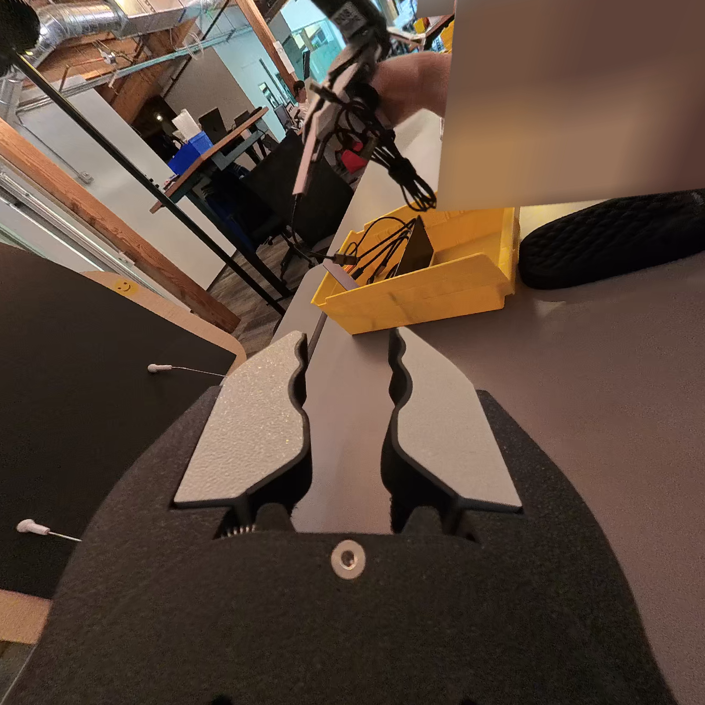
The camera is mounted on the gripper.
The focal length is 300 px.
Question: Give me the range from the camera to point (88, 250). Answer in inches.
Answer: about 148.0 in

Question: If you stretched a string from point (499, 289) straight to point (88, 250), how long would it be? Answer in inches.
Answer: about 199.0 in

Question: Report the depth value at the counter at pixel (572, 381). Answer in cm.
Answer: about 29.0 cm

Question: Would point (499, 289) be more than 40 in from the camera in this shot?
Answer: no

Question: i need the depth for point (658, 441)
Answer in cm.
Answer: about 22.9 cm

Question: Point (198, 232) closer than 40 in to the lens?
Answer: no

